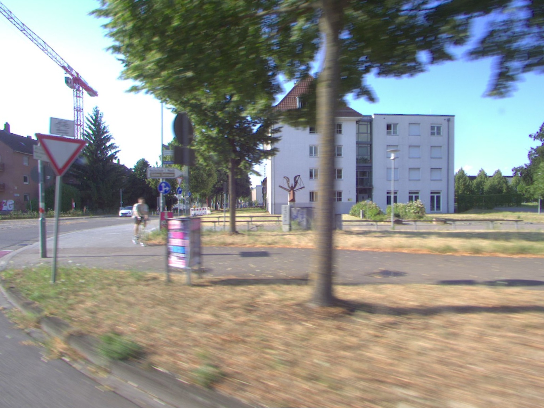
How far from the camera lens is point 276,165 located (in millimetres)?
40799

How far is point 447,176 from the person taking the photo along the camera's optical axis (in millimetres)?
41468

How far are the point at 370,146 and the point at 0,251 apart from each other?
125 feet

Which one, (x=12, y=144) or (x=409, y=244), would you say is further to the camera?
(x=12, y=144)

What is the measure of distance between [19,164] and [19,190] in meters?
3.72

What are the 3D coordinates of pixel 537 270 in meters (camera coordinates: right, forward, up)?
(5.53, 6.64, -1.33)

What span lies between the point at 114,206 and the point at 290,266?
60.3m

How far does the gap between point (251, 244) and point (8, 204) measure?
54.6 metres

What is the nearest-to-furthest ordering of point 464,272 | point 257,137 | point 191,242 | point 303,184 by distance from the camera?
point 191,242
point 464,272
point 257,137
point 303,184

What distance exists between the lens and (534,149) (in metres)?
61.3

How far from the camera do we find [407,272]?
278 inches

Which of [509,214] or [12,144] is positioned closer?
[509,214]

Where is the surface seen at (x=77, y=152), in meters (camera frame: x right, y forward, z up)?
(-3.74, 6.66, 0.96)

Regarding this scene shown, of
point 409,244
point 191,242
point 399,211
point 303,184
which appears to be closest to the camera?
point 191,242

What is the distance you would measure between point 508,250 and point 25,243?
58.3 ft

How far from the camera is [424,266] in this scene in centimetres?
751

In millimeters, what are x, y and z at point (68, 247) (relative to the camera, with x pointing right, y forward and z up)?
(-7380, 12517, -1529)

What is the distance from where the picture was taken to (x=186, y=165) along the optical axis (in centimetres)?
631

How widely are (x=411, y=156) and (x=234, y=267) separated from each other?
38917mm

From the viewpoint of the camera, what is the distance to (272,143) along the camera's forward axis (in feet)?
51.3

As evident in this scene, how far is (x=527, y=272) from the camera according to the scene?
21.5ft

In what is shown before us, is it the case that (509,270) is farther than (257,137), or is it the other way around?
(257,137)

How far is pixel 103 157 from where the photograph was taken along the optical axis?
206ft
